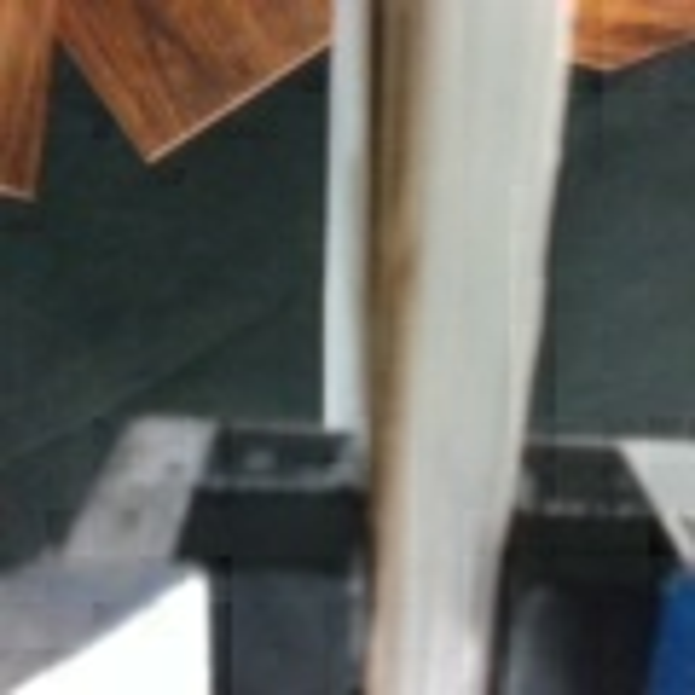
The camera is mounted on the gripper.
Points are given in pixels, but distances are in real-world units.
Find the distance between the spot at pixel (83, 176) and the spot at pixel (298, 176).
approximately 6.2 inches
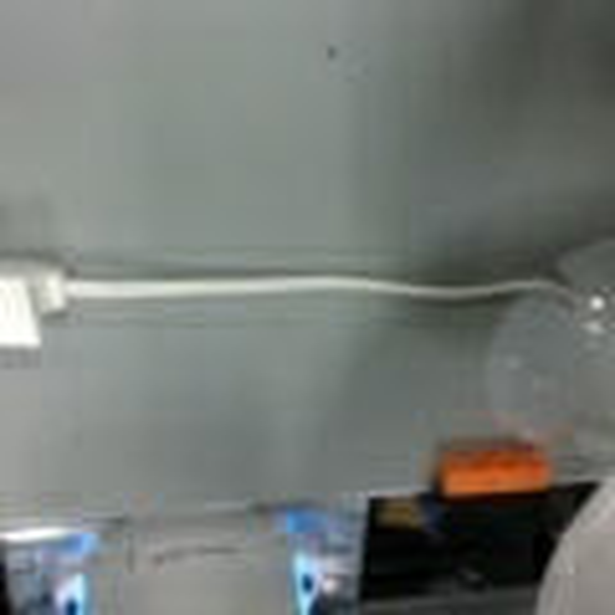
Find the distance between the spot at pixel (504, 248) and the spot at pixel (366, 294).
approximately 2.7 inches
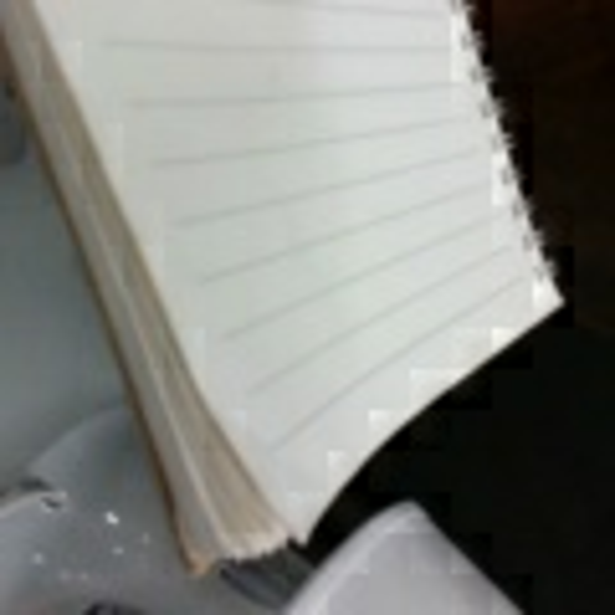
Find the distance between the spot at pixel (17, 156) and the spot at pixel (207, 263).
approximately 7.9 inches
